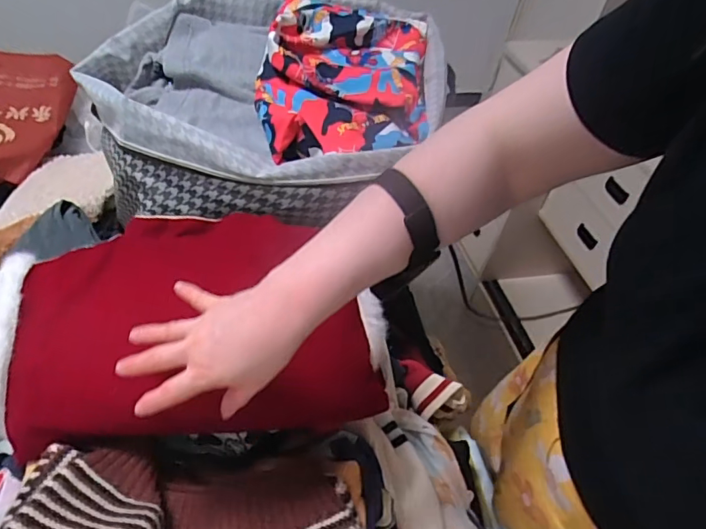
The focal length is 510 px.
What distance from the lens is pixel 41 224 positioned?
885mm

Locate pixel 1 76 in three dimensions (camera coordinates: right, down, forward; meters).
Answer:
(-0.849, -0.454, 1.156)

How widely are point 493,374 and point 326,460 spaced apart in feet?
4.65

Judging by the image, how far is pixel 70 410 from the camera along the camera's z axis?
453mm

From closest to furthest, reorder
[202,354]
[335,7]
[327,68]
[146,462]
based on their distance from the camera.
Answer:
[202,354], [146,462], [327,68], [335,7]

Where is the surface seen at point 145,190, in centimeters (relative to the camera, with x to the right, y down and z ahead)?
(-28.8, -10.3, 68.2)

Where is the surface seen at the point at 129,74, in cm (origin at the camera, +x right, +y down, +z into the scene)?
(-37.0, -31.5, 80.9)

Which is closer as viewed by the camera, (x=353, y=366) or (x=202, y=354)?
(x=202, y=354)

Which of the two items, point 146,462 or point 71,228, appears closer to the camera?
point 146,462

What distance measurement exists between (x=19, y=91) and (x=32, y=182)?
291 millimetres

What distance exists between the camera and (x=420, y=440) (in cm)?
67.4

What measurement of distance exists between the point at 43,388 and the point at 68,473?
3.26 inches

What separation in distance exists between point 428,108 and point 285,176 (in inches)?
9.66

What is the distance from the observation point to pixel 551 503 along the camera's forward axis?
0.54 m

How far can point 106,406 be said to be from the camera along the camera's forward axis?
1.460 ft

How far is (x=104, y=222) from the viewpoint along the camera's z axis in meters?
0.98

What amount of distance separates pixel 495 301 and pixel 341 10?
1107mm

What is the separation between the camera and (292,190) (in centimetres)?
64.8

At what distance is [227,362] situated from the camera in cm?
39.3

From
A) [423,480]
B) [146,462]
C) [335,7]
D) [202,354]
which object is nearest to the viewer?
[202,354]

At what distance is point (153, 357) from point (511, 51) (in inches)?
54.28

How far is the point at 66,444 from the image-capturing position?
0.48 m

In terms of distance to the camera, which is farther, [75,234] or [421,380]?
[75,234]
